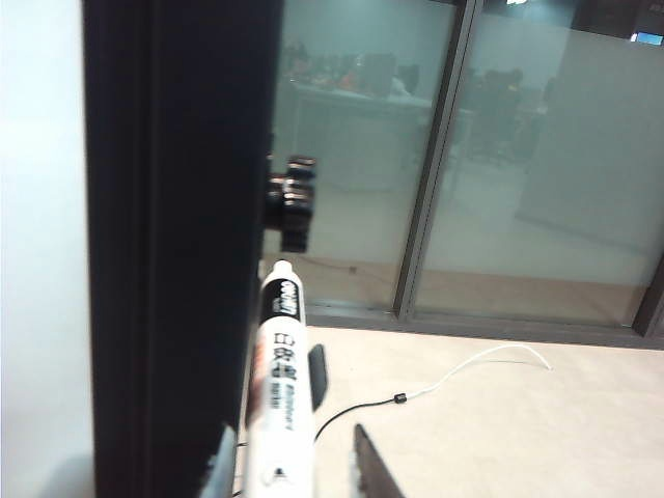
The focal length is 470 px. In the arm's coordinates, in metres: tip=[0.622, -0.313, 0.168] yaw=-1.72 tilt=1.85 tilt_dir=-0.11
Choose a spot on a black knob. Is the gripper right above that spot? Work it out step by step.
Black knob: at (288, 202)
Spot straight below the gripper: (291, 447)
Error right in the image: about -0.008 m
Error up in the image: about 0.016 m
Image right, in the arm's axes = (cos(yaw), sin(yaw)) = (cos(-1.72), sin(-1.72)) = (-0.149, -0.989)
Image up, in the arm's axes = (-sin(yaw), cos(yaw)) = (0.989, -0.149)
Move = error right * image right + error up * image up = -0.008 * (-0.149, -0.989) + 0.016 * (0.989, -0.149) = (0.017, 0.006) m
Goal = tip + move = (0.622, -0.313) + (0.017, 0.006) = (0.639, -0.307) m
Length of the move = sqrt(0.017^2 + 0.006^2) = 0.018 m
Lined up (within 0.02 m)? 0.018 < 0.02, so yes
